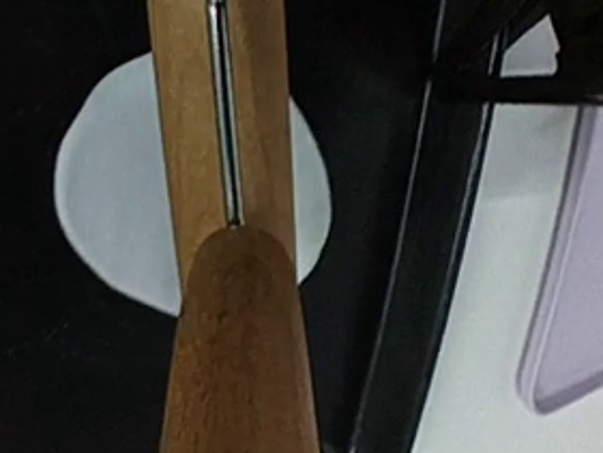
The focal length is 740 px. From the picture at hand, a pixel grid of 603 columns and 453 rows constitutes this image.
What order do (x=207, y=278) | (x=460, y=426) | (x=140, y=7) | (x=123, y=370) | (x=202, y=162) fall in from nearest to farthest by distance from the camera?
1. (x=207, y=278)
2. (x=202, y=162)
3. (x=140, y=7)
4. (x=123, y=370)
5. (x=460, y=426)

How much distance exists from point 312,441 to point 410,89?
20.7cm

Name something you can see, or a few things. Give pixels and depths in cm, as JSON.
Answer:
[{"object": "dough", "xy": [99, 192], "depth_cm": 22.0}, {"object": "wooden rolling pin", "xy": [232, 325], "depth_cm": 11.6}]

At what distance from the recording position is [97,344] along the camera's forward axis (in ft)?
0.787

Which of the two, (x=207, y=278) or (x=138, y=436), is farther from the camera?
(x=138, y=436)

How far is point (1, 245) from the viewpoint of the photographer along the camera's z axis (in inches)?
8.22

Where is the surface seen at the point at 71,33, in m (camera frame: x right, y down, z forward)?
(-0.066, -0.055, 0.199)

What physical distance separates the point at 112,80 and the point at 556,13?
0.477 feet

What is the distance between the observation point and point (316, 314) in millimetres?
295

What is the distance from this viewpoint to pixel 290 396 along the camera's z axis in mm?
104

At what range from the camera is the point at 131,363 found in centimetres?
25.1

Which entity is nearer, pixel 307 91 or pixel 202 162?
pixel 202 162

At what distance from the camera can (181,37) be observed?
145mm

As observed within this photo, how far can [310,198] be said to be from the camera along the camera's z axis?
10.65 inches

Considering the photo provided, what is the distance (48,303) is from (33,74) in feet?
0.241

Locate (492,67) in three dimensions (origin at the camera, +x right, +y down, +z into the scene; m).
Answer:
(0.074, -0.060, 0.273)

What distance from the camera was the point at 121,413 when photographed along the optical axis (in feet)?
0.837

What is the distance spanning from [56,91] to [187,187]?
73 millimetres
